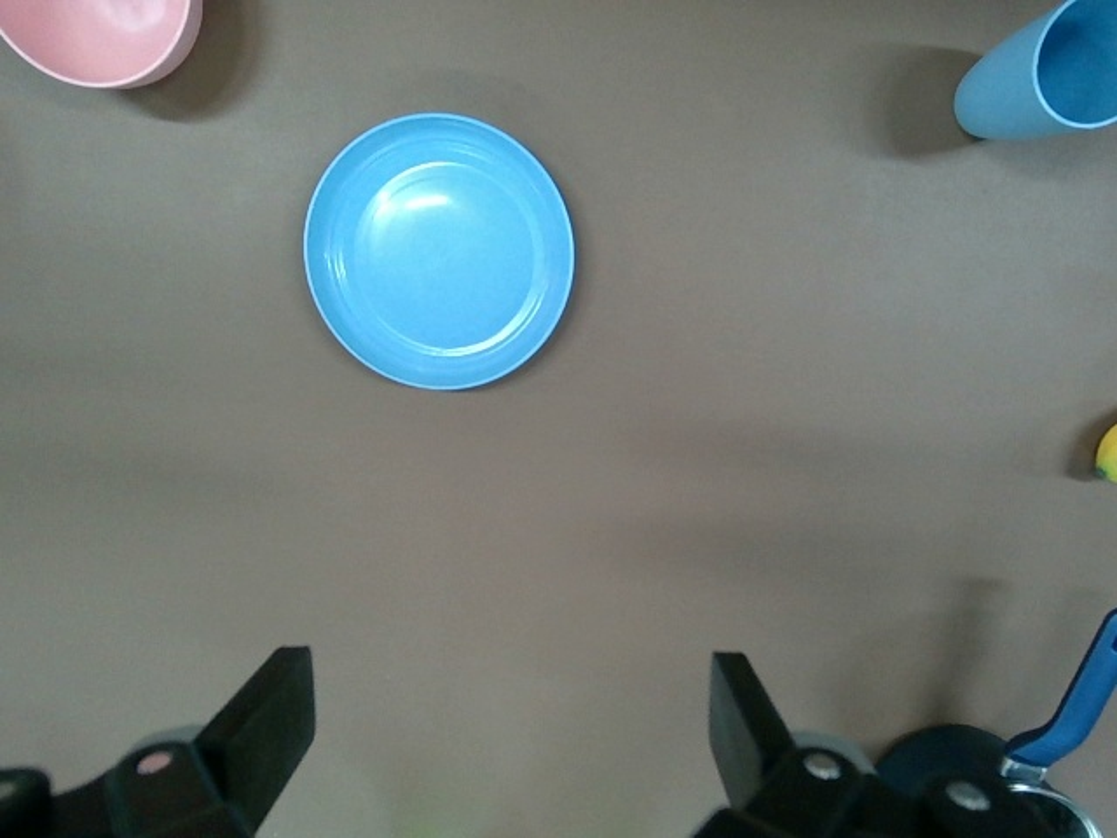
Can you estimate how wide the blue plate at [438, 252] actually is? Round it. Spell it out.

twenty centimetres

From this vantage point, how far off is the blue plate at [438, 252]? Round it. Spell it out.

fifty-one centimetres

